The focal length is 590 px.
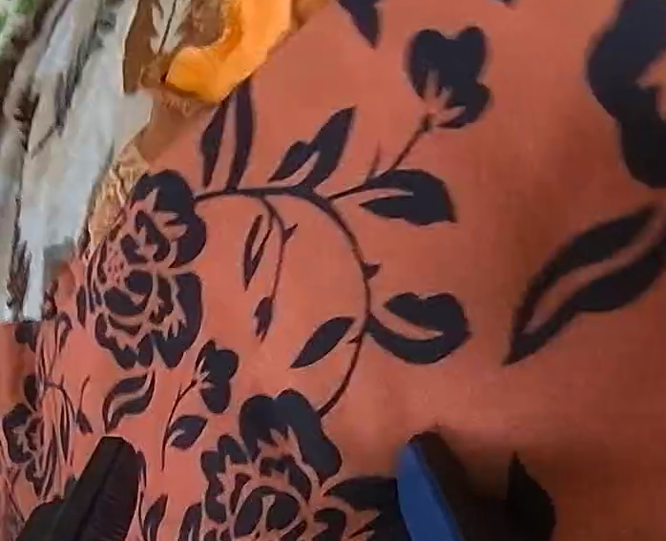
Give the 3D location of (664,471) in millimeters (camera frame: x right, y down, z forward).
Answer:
(52, 30, 76)

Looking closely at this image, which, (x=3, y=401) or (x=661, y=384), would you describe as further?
(x=3, y=401)

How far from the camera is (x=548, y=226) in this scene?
0.325 feet

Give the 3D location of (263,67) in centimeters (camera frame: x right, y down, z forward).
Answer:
(-1.9, -5.9, 16.3)

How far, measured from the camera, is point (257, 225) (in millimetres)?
156

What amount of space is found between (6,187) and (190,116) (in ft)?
1.132

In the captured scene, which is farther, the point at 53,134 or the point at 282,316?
the point at 53,134

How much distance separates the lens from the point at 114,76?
0.326 metres

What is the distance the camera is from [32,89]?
423mm

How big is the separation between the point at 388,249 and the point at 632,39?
66 millimetres

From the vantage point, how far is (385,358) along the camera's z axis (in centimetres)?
12.0

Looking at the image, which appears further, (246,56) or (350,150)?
(246,56)

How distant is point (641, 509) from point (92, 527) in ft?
0.293

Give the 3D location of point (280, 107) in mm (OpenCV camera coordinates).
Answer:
(-14, -45, 157)

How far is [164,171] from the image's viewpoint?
195 mm

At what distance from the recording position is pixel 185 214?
18.0cm

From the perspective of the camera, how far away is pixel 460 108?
0.117 metres

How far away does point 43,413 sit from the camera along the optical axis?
0.260 meters

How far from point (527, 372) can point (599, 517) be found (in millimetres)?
28

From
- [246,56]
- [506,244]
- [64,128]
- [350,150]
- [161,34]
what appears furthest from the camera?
[64,128]

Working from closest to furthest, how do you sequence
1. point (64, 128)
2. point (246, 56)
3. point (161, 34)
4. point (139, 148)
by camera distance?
point (246, 56) < point (139, 148) < point (161, 34) < point (64, 128)

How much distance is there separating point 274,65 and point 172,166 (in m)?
0.055

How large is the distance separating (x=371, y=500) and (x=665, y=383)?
66 millimetres
